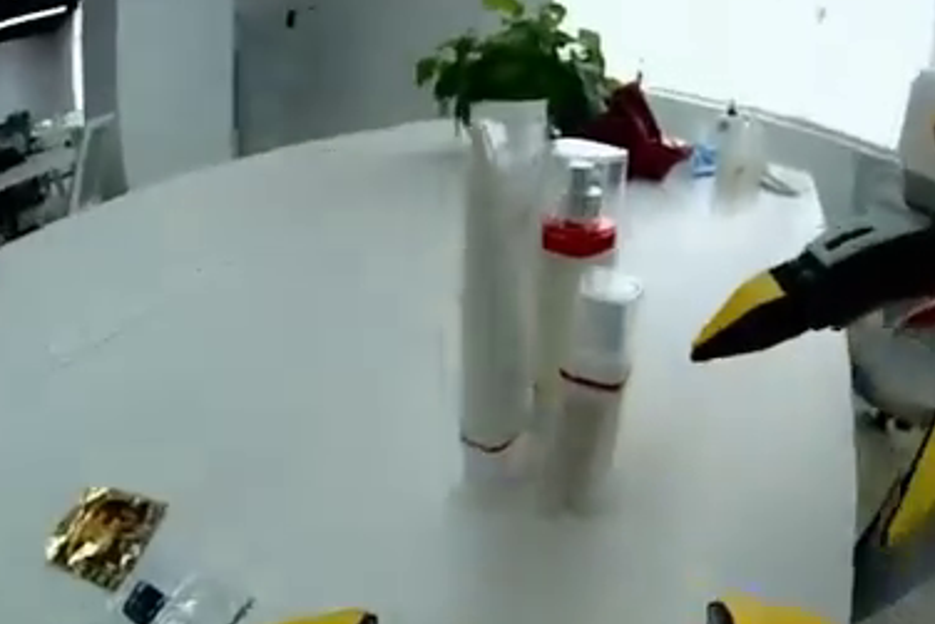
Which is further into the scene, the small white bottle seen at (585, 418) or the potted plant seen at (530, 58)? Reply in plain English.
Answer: the potted plant
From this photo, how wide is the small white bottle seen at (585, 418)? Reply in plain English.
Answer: Around 2.7 cm across.
